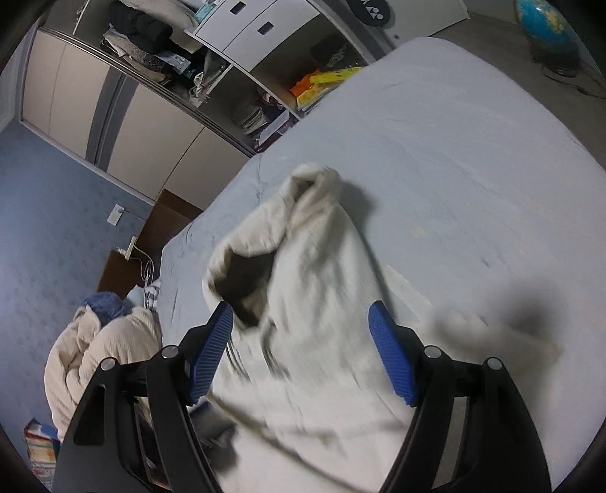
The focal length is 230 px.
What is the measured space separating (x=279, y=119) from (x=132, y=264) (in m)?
1.398

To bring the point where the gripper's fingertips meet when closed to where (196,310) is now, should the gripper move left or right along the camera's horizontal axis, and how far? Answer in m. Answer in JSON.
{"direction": "left", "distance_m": 0.311}

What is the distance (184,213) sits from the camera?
3.338 ft

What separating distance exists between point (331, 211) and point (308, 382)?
0.622ft

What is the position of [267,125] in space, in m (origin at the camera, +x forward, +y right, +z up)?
(1.446, -0.241, 0.836)

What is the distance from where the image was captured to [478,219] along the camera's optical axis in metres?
0.201

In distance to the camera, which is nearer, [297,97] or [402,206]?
[402,206]

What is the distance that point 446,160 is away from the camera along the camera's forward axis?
0.253 meters

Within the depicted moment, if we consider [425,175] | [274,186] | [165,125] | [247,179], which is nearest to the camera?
[425,175]

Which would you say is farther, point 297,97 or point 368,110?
point 297,97

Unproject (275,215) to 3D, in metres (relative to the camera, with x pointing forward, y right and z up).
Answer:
(0.282, -0.033, 0.039)

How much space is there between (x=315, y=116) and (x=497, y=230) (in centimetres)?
51.5

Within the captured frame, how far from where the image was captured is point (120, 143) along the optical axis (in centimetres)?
112.5

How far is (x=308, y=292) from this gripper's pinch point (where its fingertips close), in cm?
8.6

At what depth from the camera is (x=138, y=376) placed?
62mm

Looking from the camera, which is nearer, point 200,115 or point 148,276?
point 200,115

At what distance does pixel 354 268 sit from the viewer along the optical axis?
0.230 meters

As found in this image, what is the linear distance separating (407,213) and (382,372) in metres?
0.190

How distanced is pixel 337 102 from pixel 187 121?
1016mm

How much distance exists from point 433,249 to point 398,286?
0.190 feet

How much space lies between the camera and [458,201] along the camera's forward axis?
0.225 meters

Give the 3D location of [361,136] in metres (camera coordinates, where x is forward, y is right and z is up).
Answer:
(0.388, 0.111, 0.205)

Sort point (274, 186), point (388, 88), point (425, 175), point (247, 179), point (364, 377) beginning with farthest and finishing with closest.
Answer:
point (247, 179) > point (274, 186) > point (388, 88) > point (425, 175) > point (364, 377)

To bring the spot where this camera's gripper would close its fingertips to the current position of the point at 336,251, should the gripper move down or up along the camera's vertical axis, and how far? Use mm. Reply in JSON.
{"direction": "up", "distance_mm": 32}

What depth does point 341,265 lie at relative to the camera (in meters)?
0.232

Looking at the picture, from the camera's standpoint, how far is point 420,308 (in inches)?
8.42

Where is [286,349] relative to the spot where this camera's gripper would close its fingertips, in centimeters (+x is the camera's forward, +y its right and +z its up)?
(9.5, -1.7, -6.9)
